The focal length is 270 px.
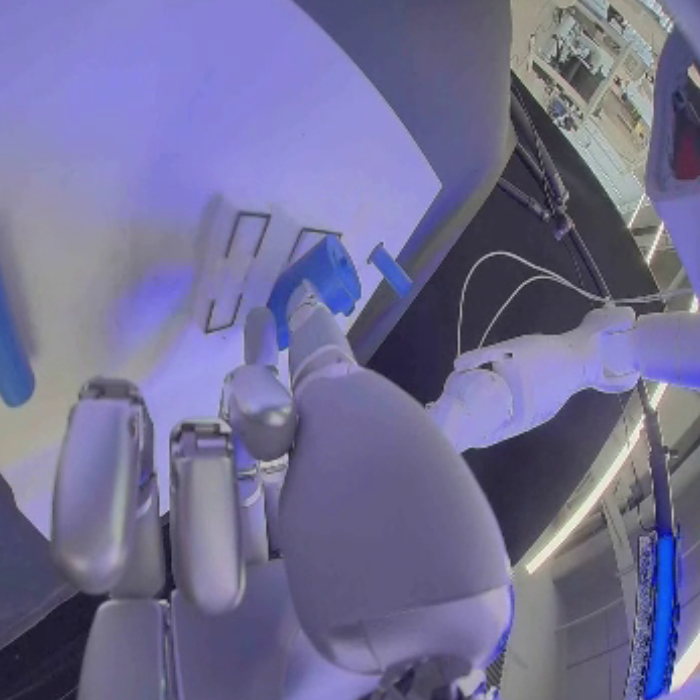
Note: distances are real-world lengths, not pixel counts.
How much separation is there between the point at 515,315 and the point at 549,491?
2.029 ft

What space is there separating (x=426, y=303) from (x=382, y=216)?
0.57 m

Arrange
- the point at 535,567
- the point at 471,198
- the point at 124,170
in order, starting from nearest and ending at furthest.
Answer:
the point at 124,170
the point at 471,198
the point at 535,567

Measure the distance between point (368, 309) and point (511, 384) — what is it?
8.79 inches

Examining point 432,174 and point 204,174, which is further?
point 432,174

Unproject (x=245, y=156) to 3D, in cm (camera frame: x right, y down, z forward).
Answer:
(-3.9, -6.3, 9.4)

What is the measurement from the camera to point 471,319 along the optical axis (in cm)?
72.7

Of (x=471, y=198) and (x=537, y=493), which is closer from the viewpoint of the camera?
(x=471, y=198)

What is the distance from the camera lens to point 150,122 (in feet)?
0.19

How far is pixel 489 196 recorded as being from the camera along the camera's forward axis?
63.8cm

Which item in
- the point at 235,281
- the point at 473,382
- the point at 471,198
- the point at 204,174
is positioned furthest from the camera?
the point at 471,198

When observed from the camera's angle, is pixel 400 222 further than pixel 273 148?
Yes

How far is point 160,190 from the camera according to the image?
0.242ft

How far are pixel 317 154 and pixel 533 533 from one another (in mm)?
1296

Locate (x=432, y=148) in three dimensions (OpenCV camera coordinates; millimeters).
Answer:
(78, -147, 223)

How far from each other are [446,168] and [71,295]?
0.33 meters

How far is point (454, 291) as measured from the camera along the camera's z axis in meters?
0.73

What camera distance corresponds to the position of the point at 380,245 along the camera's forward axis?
9.72 inches

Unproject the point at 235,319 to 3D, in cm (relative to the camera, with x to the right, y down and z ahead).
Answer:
(-6.1, -1.4, 13.8)

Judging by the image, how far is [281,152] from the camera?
0.354ft

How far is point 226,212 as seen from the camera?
0.10 m

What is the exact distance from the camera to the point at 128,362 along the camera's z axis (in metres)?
0.10

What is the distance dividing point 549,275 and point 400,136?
2.201 ft
